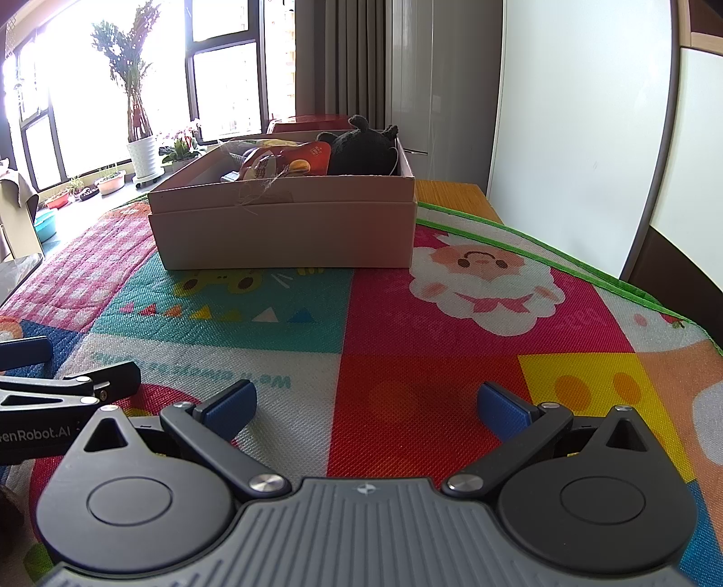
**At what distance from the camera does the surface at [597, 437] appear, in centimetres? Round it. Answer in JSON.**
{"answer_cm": 7}

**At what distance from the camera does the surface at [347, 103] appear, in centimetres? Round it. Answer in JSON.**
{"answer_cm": 96}

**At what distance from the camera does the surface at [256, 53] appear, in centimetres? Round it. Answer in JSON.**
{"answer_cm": 212}

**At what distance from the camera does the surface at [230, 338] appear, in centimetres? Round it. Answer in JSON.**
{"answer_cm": 19}

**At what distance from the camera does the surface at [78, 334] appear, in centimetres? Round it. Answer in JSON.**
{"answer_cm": 18}

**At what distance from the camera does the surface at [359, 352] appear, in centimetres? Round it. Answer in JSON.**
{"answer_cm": 18}

